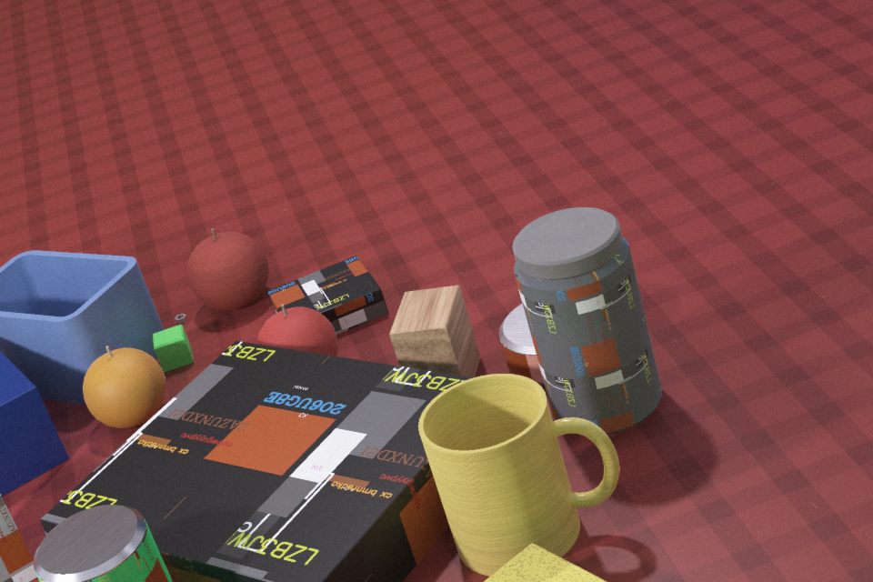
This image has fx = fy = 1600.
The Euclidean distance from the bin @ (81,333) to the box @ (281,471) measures 1ft.
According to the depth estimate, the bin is 4ft from the camera.
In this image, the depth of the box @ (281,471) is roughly 4ft.
